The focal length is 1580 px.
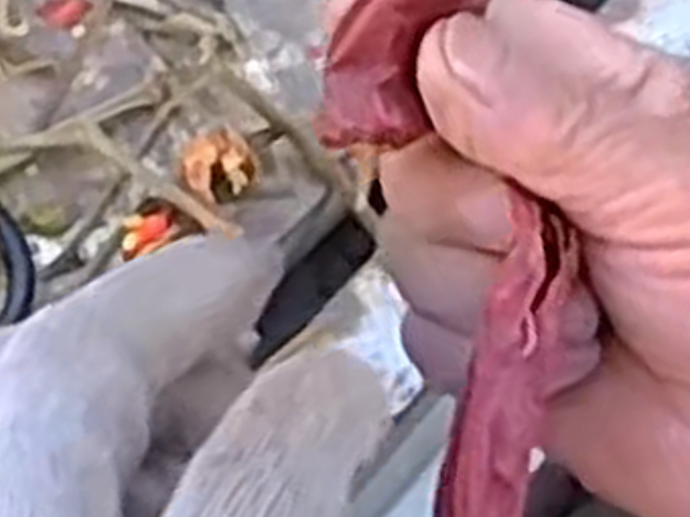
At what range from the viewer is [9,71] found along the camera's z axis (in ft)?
1.480

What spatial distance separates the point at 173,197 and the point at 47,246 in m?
0.037

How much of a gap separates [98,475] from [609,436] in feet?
0.384

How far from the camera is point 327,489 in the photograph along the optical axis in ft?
0.923

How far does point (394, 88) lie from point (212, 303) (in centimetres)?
5.6

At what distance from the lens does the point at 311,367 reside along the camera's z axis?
28.4 centimetres

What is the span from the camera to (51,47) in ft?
1.495

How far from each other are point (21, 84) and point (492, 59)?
0.192 meters

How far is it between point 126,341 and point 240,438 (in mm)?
30

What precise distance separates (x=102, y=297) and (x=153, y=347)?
14 mm

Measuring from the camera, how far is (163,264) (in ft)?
1.031

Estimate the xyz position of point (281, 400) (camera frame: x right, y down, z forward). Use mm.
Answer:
(-11, 25, 282)

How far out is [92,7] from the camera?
1.512 ft

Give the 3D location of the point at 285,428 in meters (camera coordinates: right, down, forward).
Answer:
(-0.011, 0.030, 0.280)

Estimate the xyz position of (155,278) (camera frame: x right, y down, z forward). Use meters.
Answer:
(-0.037, 0.004, 0.310)

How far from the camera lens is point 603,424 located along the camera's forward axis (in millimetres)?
344

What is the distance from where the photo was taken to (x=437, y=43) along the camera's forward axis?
0.296 metres

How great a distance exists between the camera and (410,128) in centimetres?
30.6
